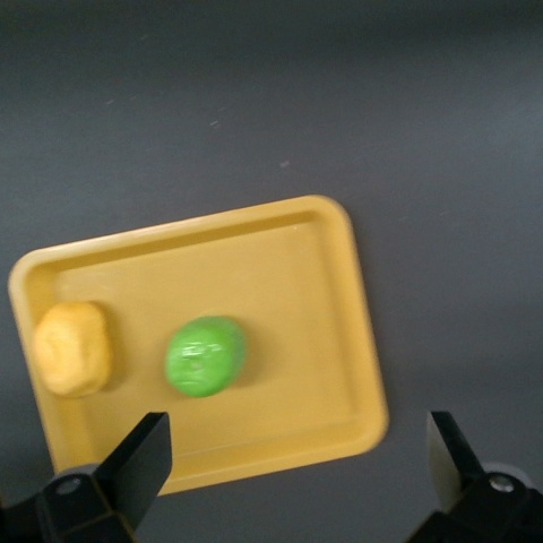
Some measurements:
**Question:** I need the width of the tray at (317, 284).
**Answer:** 0.336 m

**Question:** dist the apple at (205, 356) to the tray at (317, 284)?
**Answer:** 0.137 m

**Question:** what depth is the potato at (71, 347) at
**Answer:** 0.389 m

